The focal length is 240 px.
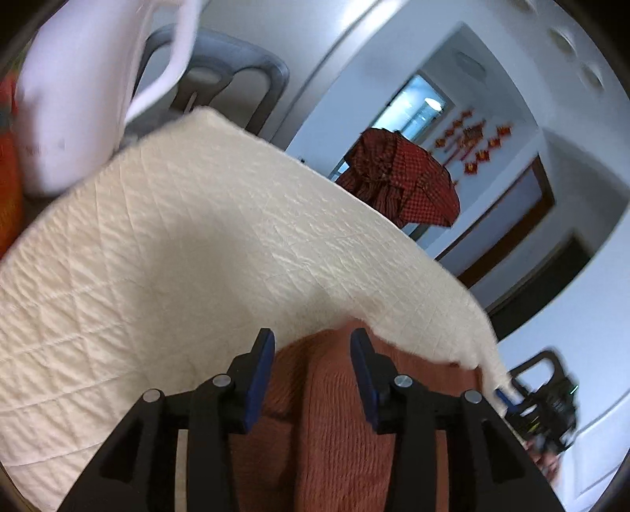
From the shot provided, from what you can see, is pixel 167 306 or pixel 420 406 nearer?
pixel 420 406

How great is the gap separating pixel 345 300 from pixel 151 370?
0.190 metres

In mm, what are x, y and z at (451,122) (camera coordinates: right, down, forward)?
(1955, -2046, 2471)

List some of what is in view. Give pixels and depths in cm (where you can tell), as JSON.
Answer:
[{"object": "cream quilted cover", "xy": [189, 244], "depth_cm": 17.8}, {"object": "white plastic container", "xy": [79, 98]}, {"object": "red checked garment", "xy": [401, 177], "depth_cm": 76.9}]

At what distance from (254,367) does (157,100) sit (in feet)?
0.877

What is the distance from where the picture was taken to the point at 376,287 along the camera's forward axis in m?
0.301

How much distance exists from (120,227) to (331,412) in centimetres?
20.7

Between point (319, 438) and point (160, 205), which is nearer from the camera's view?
point (319, 438)

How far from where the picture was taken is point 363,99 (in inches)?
54.61

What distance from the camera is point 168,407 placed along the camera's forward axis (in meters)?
0.064

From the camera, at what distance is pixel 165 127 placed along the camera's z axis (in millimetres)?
258

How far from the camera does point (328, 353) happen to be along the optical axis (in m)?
0.171

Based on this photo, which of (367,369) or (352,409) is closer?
(367,369)

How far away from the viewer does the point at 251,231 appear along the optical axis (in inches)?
9.11

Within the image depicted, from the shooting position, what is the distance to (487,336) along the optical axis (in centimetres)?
48.2

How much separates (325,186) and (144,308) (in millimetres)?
374

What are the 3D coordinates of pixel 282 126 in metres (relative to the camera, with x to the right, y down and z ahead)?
(-0.106, -0.536, 0.785)

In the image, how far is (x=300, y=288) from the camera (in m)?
0.221
